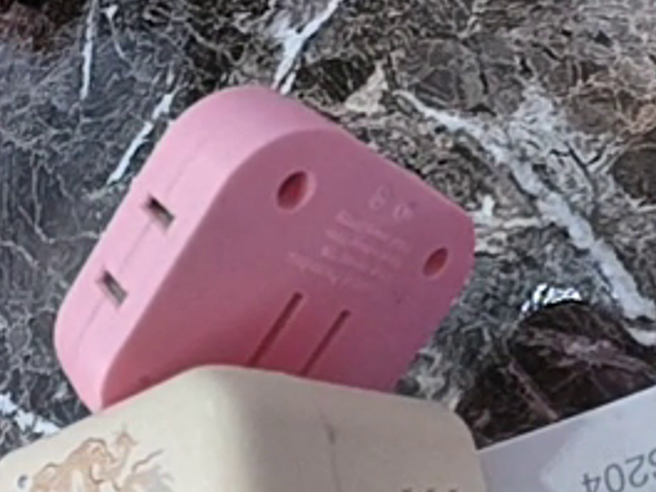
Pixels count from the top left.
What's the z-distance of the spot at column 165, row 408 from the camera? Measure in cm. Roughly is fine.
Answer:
10 cm
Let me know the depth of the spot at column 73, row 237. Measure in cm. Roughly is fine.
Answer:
30 cm
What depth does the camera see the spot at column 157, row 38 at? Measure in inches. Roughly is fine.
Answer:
12 in
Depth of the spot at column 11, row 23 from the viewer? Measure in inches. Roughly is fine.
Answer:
16 in
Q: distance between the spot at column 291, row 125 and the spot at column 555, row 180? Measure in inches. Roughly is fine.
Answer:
3 in
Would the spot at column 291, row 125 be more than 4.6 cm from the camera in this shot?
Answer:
yes
